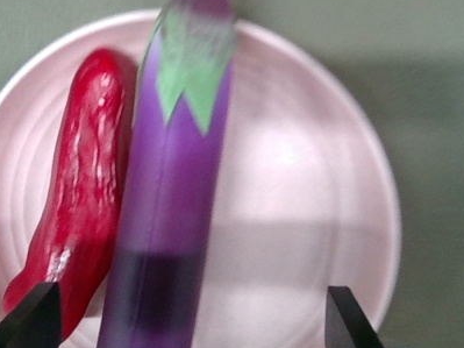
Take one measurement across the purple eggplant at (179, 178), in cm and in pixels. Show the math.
Physical span ≈ 3.5 cm
Edge pixels: (127, 170), (216, 184)
Span in the image = sqrt((216 - 127)^2 + (184 - 170)^2) = 90 px
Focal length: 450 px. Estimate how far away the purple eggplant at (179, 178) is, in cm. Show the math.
Distance from the camera = focal length * physical span / span in the image = 450 * 3.5 / 90 = 17.5 cm
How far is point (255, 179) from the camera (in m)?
0.213
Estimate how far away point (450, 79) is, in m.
0.204
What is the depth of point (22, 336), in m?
0.123
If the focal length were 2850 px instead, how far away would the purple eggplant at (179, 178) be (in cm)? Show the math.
Distance from the camera = focal length * physical span / span in the image = 2850 * 3.5 / 90 = 110.8 cm
